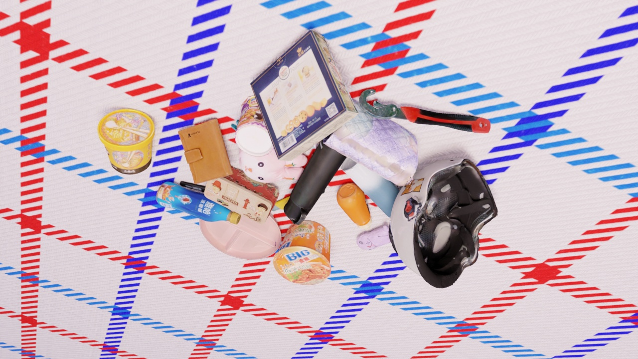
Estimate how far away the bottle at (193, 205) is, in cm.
115.7
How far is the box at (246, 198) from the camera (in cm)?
112.7
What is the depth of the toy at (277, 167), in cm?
106.4
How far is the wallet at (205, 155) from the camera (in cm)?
105.0
